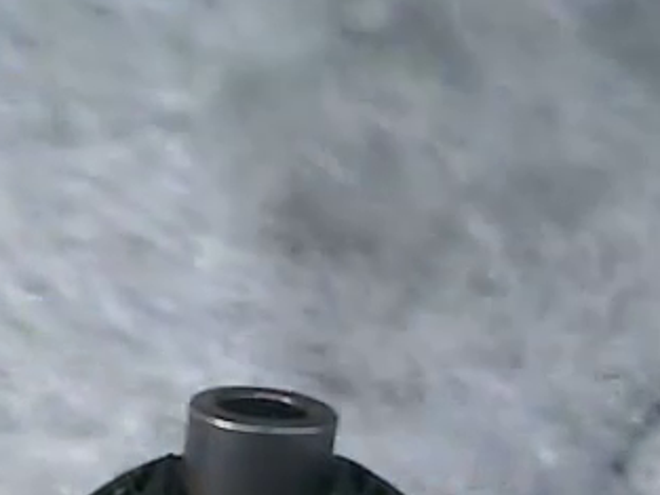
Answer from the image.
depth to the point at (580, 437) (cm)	15
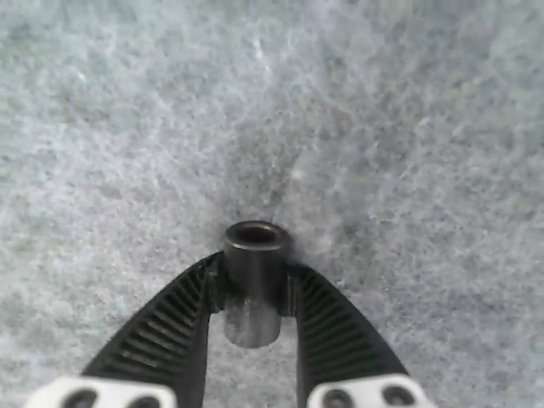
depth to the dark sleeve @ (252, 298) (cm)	11
